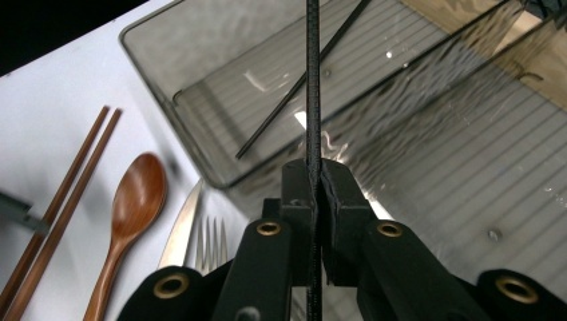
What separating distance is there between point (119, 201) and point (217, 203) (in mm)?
73

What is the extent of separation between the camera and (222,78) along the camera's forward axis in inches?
10.84

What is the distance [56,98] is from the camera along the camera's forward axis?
297 millimetres

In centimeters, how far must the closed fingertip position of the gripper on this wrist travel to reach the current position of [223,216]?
12.2

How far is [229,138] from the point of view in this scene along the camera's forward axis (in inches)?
9.71

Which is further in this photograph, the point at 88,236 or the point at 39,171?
the point at 39,171

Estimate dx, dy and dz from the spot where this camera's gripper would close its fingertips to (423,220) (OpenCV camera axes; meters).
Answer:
(0.087, 0.032, 0.085)

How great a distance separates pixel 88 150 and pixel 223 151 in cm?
12.9

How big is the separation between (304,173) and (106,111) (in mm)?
260

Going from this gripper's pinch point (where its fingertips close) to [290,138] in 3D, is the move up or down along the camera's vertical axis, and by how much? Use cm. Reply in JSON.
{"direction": "up", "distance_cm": 2.7}

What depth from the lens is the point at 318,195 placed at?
92 millimetres

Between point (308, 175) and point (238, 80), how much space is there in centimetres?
20.2

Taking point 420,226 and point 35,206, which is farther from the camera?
point 35,206

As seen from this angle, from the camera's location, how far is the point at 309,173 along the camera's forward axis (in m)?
0.094

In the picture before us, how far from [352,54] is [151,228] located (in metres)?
0.226

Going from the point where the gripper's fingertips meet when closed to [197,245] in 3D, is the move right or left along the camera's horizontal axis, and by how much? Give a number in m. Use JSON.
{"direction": "left", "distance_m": 0.071}

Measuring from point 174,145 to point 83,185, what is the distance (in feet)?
0.274

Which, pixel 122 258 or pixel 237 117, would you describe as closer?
pixel 122 258

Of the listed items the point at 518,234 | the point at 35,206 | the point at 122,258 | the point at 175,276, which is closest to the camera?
the point at 175,276

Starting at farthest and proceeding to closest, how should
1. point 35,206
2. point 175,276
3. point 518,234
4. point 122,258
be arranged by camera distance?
point 35,206 → point 122,258 → point 518,234 → point 175,276

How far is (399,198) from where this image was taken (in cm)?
20.5

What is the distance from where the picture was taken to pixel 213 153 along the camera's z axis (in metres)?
0.242

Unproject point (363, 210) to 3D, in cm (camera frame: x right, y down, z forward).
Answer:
(2.0, 1.2, 7.3)

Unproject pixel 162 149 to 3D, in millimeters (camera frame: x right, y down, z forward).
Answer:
(-105, -11, 252)

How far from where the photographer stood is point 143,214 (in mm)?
214

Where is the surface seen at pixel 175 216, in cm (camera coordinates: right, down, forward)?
(-8.2, 4.2, 22.3)

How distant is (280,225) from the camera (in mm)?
71
